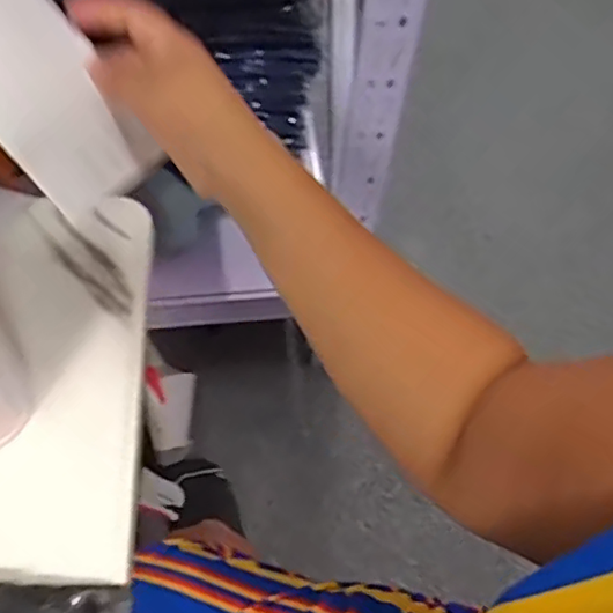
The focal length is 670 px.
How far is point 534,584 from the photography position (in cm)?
23.4

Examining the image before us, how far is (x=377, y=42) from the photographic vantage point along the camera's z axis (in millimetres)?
597

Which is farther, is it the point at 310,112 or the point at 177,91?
the point at 310,112

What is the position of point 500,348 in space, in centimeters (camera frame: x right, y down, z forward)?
(10.1, 2.3, 35.9)

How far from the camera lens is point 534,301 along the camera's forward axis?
112.1 centimetres

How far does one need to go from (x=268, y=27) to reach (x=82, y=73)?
518 millimetres

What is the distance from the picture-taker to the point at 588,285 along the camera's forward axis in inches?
42.18

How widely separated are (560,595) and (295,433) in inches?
28.87

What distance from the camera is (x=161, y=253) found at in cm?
88.4

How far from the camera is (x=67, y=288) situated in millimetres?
464

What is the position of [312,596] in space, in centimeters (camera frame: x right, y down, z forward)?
(0.4, 20.1, 45.6)

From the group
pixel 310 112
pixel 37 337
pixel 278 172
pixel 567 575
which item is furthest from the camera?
pixel 310 112

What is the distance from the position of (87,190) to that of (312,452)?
0.662 meters

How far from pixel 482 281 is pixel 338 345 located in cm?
82.6

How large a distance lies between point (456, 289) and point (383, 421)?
0.845m

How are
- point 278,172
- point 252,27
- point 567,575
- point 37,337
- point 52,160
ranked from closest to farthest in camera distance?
point 567,575 < point 52,160 < point 278,172 < point 37,337 < point 252,27

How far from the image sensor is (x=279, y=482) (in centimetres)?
91.3

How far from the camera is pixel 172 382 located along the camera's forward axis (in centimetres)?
94.4

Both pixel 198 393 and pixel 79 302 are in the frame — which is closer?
pixel 79 302

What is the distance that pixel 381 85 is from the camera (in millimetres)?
631

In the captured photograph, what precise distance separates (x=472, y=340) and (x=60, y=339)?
269 mm

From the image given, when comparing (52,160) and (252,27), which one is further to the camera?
(252,27)

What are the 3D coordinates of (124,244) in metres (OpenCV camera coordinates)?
(-0.133, -0.045, 0.487)
